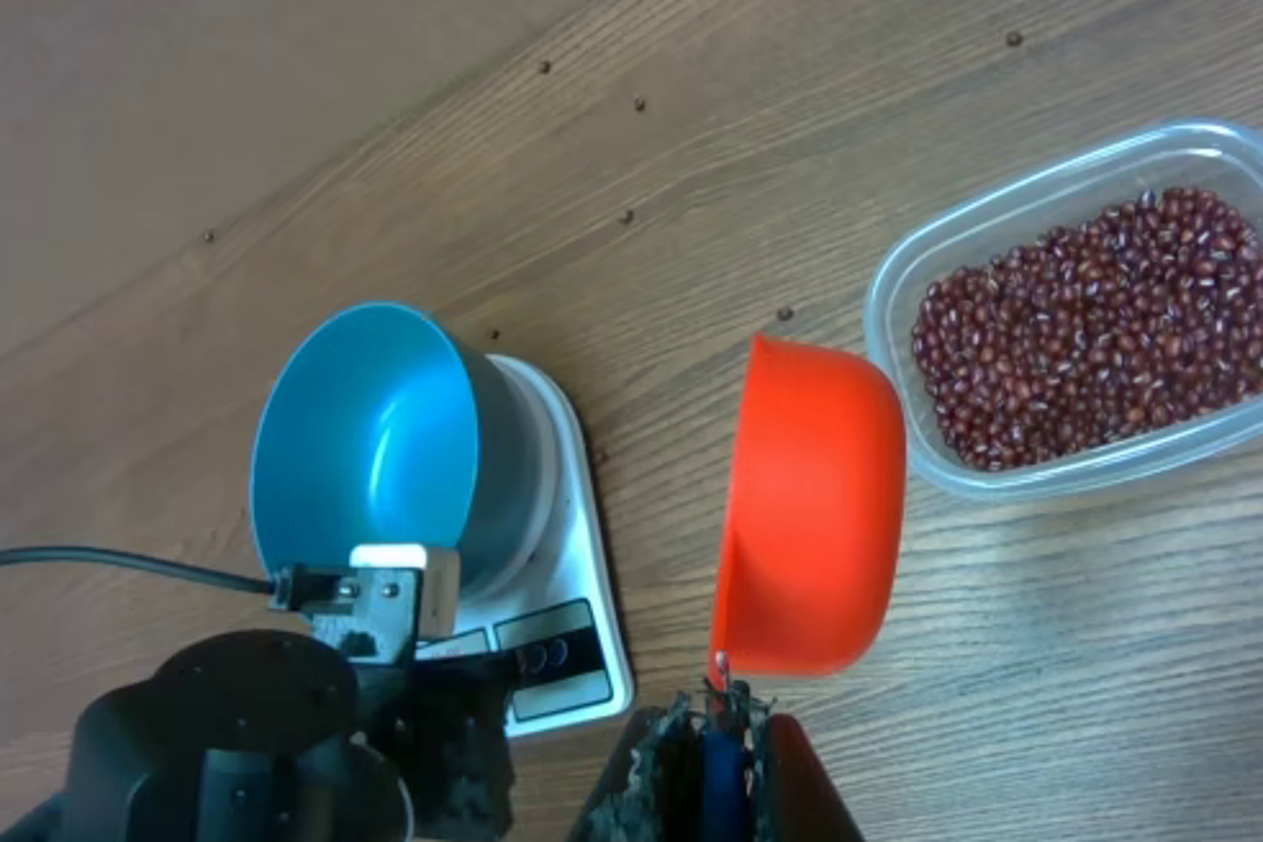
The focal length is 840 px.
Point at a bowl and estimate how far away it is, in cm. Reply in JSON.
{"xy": [1215, 155], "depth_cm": 29.7}
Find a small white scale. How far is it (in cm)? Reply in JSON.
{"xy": [548, 596], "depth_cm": 45.1}
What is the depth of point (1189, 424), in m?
0.29
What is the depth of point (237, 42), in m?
0.52
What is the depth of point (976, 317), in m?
0.35
